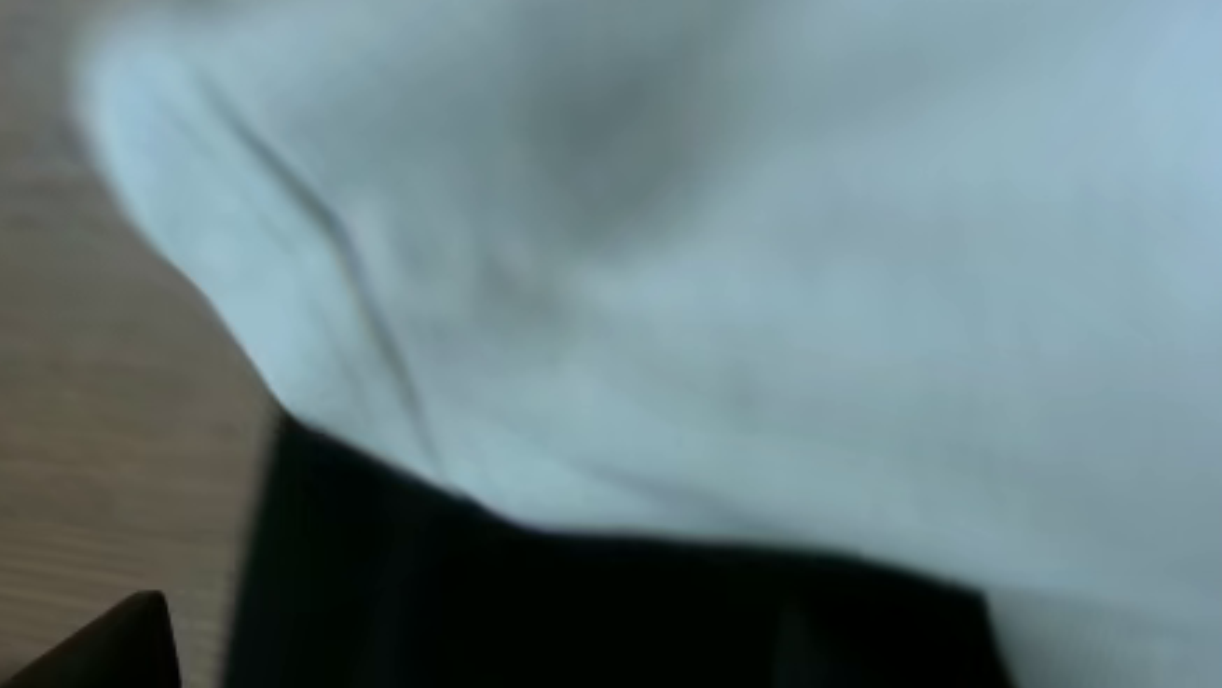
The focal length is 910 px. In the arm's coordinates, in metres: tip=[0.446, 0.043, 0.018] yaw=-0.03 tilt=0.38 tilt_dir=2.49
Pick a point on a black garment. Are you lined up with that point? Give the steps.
Black garment: at (487, 664)
Where the gripper would land: (559, 528)
Gap right in the picture ≈ -0.010 m
Gap up in the picture ≈ -0.022 m
Picture right, in the arm's axes = (cos(yaw), sin(yaw)) = (cos(-0.03), sin(-0.03)) = (1.000, -0.030)
Picture up, in the arm's axes = (-sin(yaw), cos(yaw)) = (0.030, 1.000)
Move = gap right · picture right + gap up · picture up = -0.010 · (1.000, -0.030) + (-0.022) · (0.030, 1.000) = (-0.011, -0.022) m
Target = tip + move = (0.446, 0.043) + (-0.011, -0.022) = (0.435, 0.021) m
Length of the move = √((-0.011)² + (-0.022)²) = 0.025 m
Lined up (within 0.02 m)? 0.025 ≥ 0.02, so no
